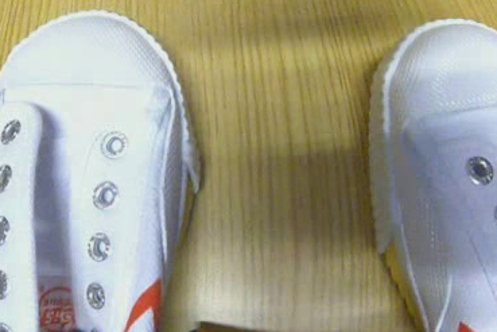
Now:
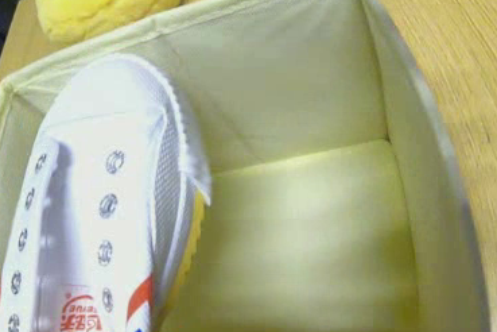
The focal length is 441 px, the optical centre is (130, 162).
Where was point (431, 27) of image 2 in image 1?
out of view
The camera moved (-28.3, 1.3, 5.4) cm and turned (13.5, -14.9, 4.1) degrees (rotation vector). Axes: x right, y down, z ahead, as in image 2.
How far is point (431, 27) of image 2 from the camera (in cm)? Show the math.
Match in image 1: out of view, so can't triangulate
Estimated depth ≈ 27.6 cm
